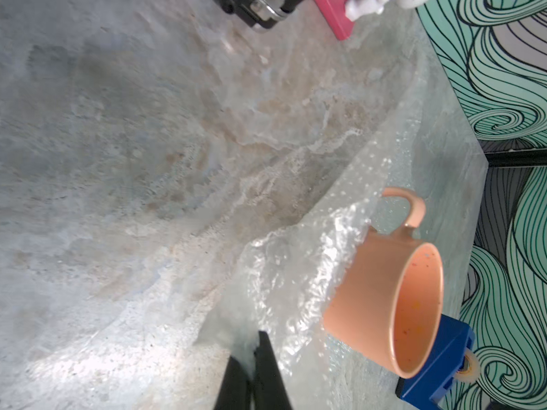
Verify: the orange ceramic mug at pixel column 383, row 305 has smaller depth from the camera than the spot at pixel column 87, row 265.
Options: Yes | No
No
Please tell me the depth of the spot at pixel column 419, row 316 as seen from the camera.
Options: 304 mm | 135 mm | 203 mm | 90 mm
203 mm
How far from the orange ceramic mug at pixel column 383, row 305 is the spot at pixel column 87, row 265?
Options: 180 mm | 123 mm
180 mm
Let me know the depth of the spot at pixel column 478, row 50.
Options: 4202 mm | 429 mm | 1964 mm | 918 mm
429 mm
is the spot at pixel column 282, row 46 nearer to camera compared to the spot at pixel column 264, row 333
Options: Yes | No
No
